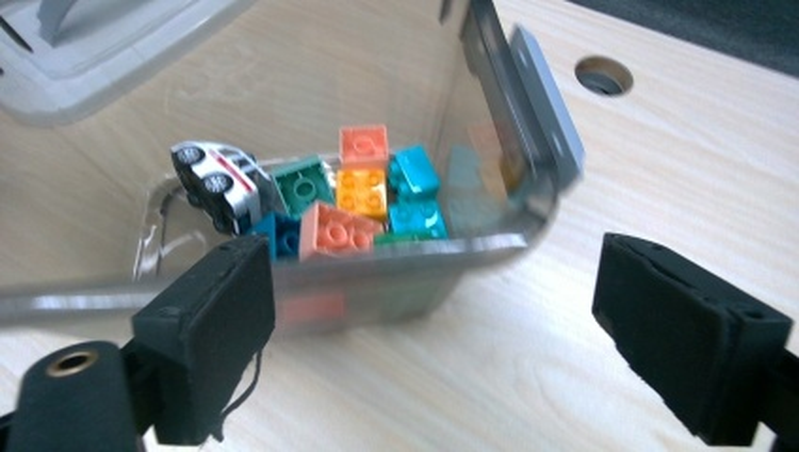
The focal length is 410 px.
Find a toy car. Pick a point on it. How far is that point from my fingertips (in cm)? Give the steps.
Where the fingertips would meet: at (430, 257), depth ≈ 11.2 cm
Toy car: at (225, 183), depth ≈ 23.6 cm
Ahead = object depth - fingertip depth = 23.6 - 11.2 = 12.4 cm
Right of the fingertips ≈ -10.9 cm
Down from the fingertips ≈ -3.3 cm
Distance = √(ahead² + right² + down²) = √(12.4² + (-10.9)² + (-3.3)²) = 16.8 cm
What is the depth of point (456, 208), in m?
0.229
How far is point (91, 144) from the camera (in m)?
0.304
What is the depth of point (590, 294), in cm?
25.5
